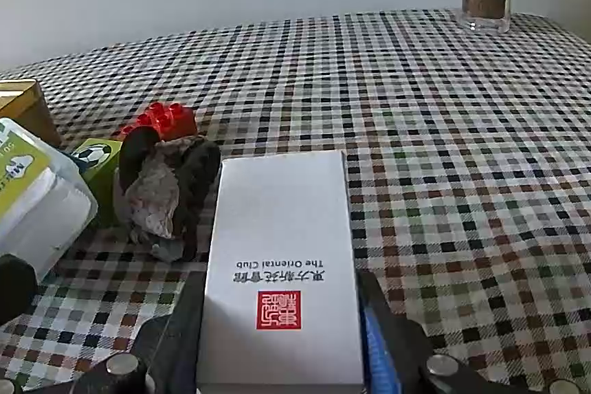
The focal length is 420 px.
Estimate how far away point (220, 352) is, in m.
0.096
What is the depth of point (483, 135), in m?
0.244
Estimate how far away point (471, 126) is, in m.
0.253
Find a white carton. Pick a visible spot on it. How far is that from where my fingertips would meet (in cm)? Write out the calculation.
Where the fingertips would meet: at (282, 290), depth ≈ 12.9 cm
White carton: at (279, 329), depth ≈ 9.8 cm
Ahead = object depth - fingertip depth = 9.8 - 12.9 = -3.1 cm
Right of the fingertips ≈ -0.1 cm
Down from the fingertips ≈ 0.1 cm
Distance = sqrt(ahead^2 + right^2 + down^2) = sqrt((-3.1)^2 + (-0.1)^2 + 0.1^2) = 3.1 cm
